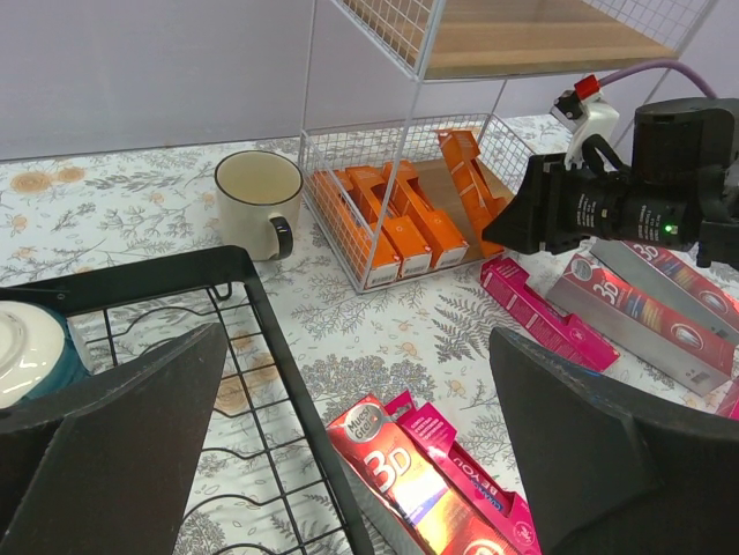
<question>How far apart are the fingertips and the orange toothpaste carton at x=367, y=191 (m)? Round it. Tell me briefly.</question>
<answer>Looks like 0.41 m.</answer>
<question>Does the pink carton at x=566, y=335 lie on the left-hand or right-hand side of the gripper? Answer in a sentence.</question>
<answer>It's right for the pink carton at x=566, y=335.</answer>
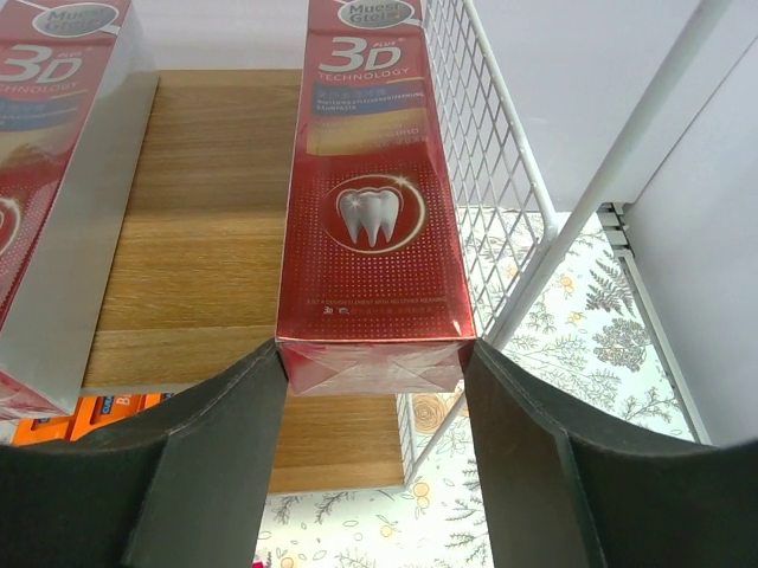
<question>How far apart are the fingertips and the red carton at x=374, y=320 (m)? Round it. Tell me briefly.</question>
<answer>Looks like 0.02 m.</answer>
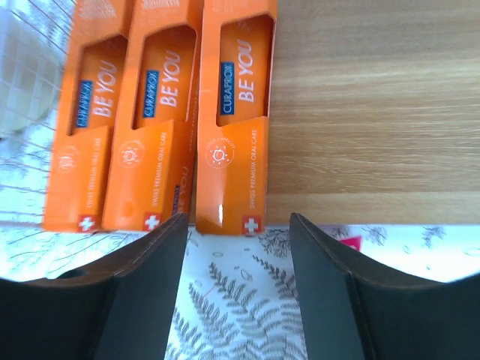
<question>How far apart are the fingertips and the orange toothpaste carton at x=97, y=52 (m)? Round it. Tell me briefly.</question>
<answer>Looks like 0.14 m.</answer>
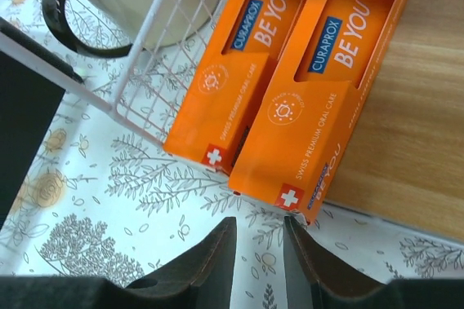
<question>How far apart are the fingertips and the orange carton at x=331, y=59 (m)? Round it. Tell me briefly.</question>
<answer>Looks like 0.08 m.</answer>
